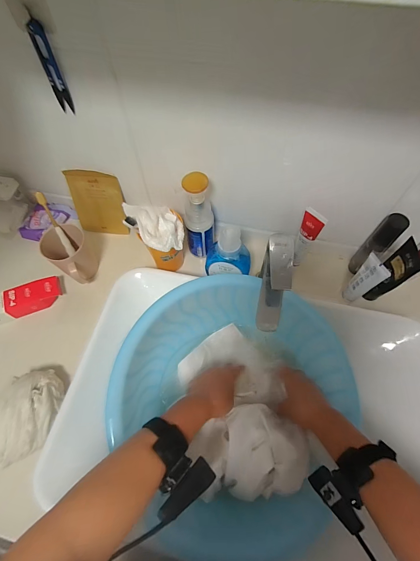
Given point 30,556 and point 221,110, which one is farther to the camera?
point 221,110

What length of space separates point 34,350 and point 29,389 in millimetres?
188

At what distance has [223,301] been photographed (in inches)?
20.12

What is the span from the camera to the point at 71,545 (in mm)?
223

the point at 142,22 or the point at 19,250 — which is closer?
the point at 142,22

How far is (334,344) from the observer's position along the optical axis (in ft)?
1.55

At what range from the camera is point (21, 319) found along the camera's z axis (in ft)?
1.91

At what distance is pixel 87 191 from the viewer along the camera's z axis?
599mm

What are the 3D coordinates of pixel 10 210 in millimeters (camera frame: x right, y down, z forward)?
(-461, -161, 661)

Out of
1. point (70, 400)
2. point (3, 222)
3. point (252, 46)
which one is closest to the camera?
point (252, 46)

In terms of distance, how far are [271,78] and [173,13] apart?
0.17 m

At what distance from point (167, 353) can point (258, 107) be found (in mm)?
456

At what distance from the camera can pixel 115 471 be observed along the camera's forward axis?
27.5 centimetres

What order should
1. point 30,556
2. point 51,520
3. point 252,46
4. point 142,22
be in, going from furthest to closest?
point 252,46
point 142,22
point 51,520
point 30,556

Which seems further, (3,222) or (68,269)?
(3,222)

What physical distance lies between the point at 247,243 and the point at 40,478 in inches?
21.06

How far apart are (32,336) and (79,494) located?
440mm

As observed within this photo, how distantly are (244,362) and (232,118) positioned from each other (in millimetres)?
435

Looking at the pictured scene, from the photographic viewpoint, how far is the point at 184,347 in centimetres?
54.7

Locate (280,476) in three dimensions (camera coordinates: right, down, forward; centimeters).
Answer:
(10.1, 27.9, 40.8)

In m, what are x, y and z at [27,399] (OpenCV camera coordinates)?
(-0.280, 0.183, 0.439)

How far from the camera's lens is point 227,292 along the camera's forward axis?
49.4 cm

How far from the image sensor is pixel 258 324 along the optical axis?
17.53 inches
